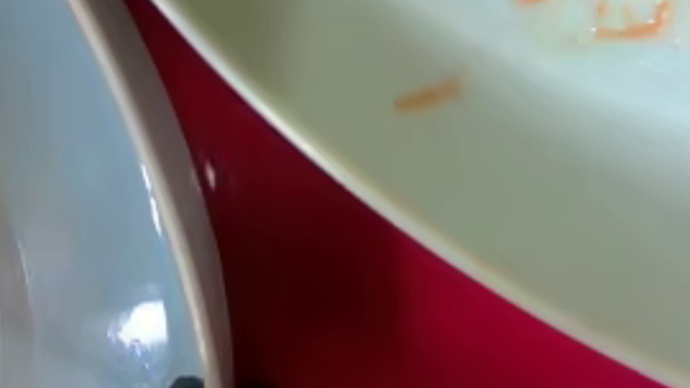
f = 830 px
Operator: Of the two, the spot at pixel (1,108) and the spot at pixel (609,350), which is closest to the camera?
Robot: Looks like the spot at pixel (609,350).
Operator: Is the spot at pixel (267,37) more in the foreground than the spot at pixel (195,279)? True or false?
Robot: True
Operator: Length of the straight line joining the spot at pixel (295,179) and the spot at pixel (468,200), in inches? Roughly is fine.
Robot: I get 1 inch.
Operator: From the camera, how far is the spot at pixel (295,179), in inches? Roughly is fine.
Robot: About 4 inches.
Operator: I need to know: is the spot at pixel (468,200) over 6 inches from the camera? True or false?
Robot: False
